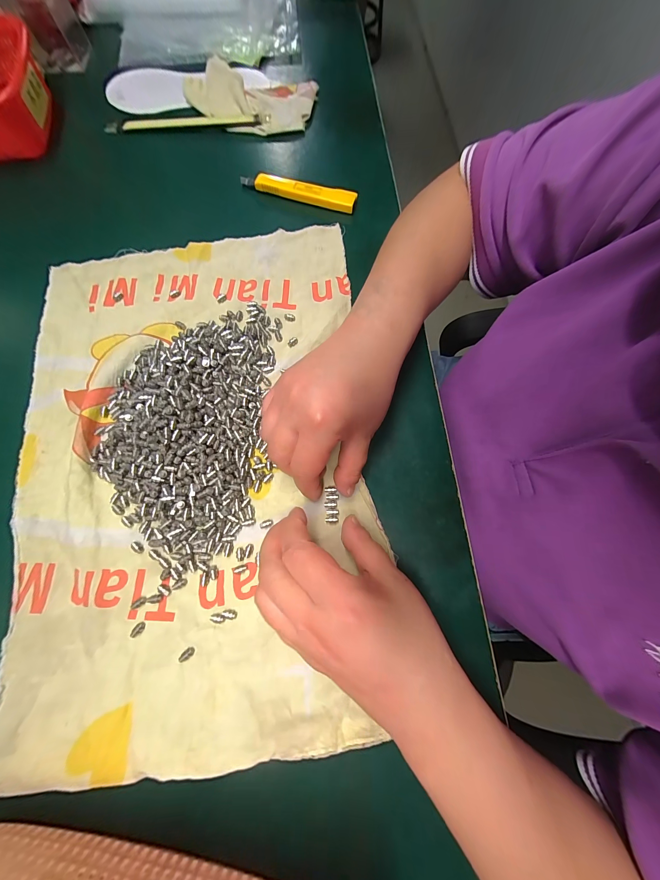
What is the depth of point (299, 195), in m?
0.31
